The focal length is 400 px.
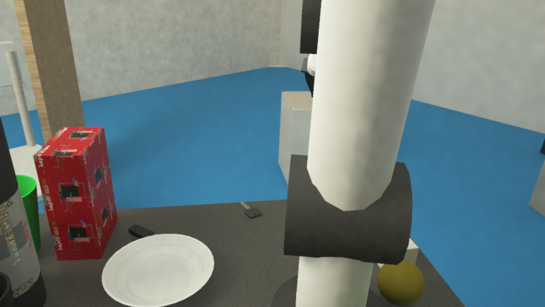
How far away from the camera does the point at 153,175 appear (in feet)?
7.627

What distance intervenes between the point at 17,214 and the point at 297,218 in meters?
0.304

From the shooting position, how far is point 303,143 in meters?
2.137

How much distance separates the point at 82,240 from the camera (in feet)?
1.796

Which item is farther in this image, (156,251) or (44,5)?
(44,5)

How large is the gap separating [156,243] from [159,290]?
8.2cm

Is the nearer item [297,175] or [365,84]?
[365,84]

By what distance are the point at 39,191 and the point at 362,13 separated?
4.197 feet

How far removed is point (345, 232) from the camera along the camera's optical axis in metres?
0.351

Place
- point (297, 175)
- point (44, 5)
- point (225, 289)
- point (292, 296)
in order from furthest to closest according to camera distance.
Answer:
1. point (44, 5)
2. point (225, 289)
3. point (292, 296)
4. point (297, 175)

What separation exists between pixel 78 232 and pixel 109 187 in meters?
0.086

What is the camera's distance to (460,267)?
5.550ft

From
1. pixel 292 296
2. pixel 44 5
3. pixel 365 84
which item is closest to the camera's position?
pixel 365 84

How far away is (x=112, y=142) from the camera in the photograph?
272.3 centimetres

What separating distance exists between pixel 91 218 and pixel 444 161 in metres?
2.518

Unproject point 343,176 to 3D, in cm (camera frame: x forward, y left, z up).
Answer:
(32.8, -5.8, -1.9)

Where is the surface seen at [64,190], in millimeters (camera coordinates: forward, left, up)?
(513, 267, -47)

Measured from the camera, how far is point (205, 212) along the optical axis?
68.1cm

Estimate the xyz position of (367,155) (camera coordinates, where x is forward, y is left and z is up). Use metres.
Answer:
(0.314, -0.074, -0.002)

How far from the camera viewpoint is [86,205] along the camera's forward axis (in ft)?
1.723

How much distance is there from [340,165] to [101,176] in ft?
1.274

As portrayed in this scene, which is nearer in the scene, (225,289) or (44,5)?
(225,289)

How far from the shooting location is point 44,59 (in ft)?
5.862
